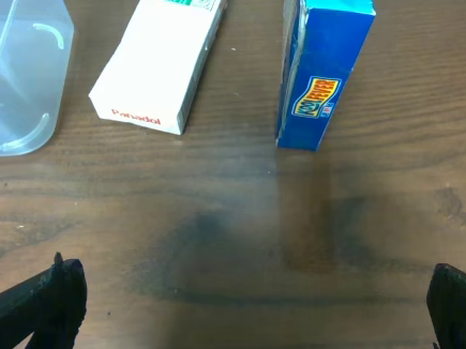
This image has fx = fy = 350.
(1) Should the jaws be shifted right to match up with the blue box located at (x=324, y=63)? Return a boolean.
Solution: True
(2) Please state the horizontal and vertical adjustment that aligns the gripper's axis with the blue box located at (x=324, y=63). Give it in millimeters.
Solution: Right by 27 mm / up by 49 mm.
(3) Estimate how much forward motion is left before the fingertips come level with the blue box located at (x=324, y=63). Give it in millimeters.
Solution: About 75 mm.
